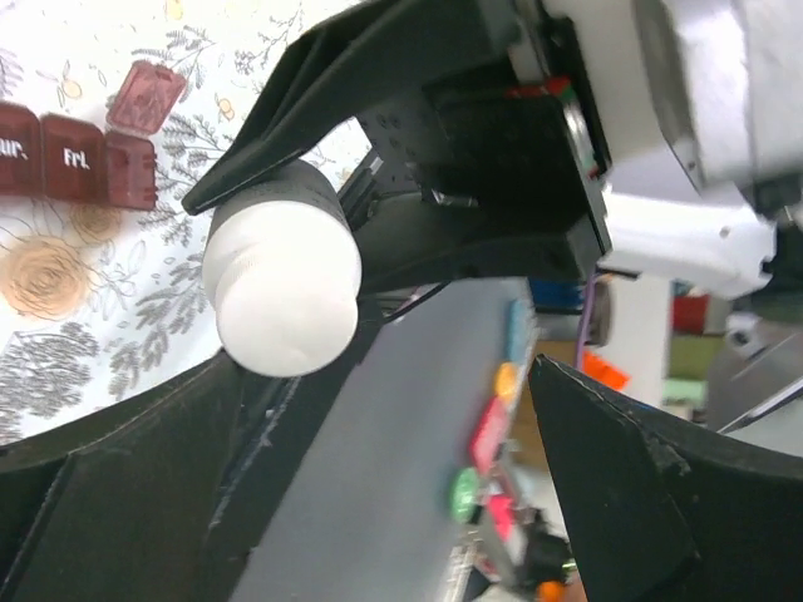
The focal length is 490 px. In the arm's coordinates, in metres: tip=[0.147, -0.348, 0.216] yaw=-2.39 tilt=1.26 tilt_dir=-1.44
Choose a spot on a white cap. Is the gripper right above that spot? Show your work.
White cap: at (282, 270)
Spot straight below the gripper: (50, 342)
Error right in the image ≈ -0.032 m (as if seen from straight overhead; perspective puts the point's pixel right of the landing spot)
Error up in the image ≈ 0.027 m
Image right, in the arm's axes = (cos(yaw), sin(yaw)) = (cos(-2.39), sin(-2.39)) = (-0.731, -0.683)
Image up, in the arm's axes = (-sin(yaw), cos(yaw)) = (0.683, -0.731)
Move = error right · image right + error up · image up = -0.032 · (-0.731, -0.683) + 0.027 · (0.683, -0.731) = (0.042, 0.002) m
New position = tip + move = (0.147, -0.348) + (0.042, 0.002) = (0.189, -0.346) m
Length of the move = √(0.042² + 0.002²) = 0.042 m
Lined up (within 0.02 m)? 0.042 ≥ 0.02, so no
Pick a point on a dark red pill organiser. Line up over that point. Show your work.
Dark red pill organiser: at (57, 157)
Spot straight below the gripper: (50, 342)
Error right in the image ≈ -0.011 m
Error up in the image ≈ 0.087 m
Image right, in the arm's axes = (cos(yaw), sin(yaw)) = (cos(-2.39), sin(-2.39)) = (-0.731, -0.683)
Image up, in the arm's axes = (-sin(yaw), cos(yaw)) = (0.683, -0.731)
Move = error right · image right + error up · image up = -0.011 · (-0.731, -0.683) + 0.087 · (0.683, -0.731) = (0.067, -0.056) m
New position = tip + move = (0.147, -0.348) + (0.067, -0.056) = (0.214, -0.404) m
Length of the move = √(0.067² + (-0.056)²) = 0.087 m
Lined up before the move (within 0.02 m)? 0.087 ≥ 0.02, so no
